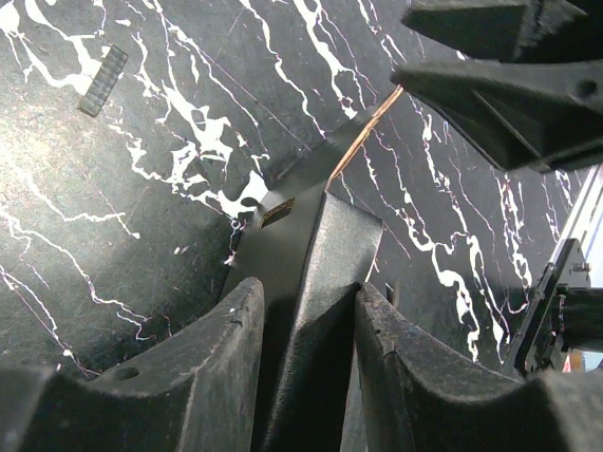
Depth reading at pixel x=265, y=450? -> 11.8 cm
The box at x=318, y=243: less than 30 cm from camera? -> yes
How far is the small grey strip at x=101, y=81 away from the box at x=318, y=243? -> 10.5 cm
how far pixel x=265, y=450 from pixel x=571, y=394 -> 10.3 cm
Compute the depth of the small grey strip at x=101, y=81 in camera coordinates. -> 17.3 cm
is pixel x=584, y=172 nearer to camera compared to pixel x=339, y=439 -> no
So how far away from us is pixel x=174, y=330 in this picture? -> 18.4 cm
